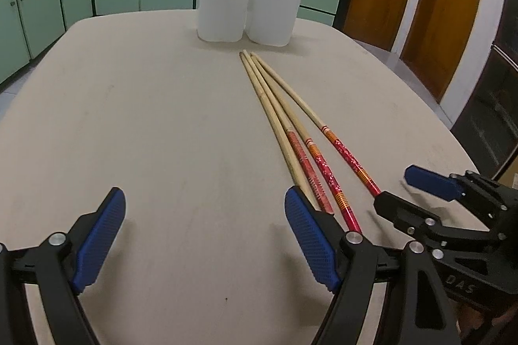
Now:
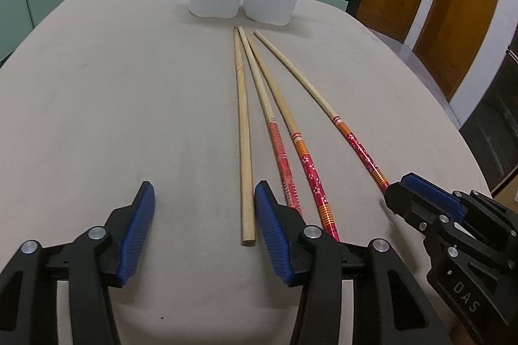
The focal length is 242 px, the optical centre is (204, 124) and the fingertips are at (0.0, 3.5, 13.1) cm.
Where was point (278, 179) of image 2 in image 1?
[306, 184]
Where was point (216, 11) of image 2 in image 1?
[224, 36]
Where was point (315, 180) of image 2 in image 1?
[332, 182]
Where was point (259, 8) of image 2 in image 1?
[261, 32]
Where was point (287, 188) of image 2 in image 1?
[318, 193]
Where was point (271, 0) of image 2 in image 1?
[272, 24]
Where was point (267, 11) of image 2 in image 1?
[268, 34]
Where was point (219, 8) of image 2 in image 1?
[226, 33]
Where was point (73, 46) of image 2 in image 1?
[94, 71]
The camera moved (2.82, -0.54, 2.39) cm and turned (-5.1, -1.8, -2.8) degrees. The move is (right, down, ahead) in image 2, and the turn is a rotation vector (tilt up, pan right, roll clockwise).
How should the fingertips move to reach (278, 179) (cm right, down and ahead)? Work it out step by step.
In image 1: (306, 184)
Lens distortion: too large to triangulate
Depth by eye: about 13.6 cm
Right of the camera: about 4.3 cm
Down from the camera: about 3.3 cm
Offset = (right, down, depth) - fingertips = (4.3, 3.3, 13.6) - (0.0, 3.5, 13.1) = (4.3, -0.2, 0.5) cm
Between the fingers? maybe
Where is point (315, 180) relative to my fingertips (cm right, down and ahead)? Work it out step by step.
In image 1: (332, 182)
Lens distortion: too large to triangulate
Depth by eye: about 13.2 cm
Right of the camera: about 6.6 cm
Down from the camera: about 3.4 cm
Offset = (right, down, depth) - fingertips = (6.6, 3.4, 13.2) - (0.0, 3.5, 13.1) = (6.6, -0.1, 0.1) cm
Between the fingers? no
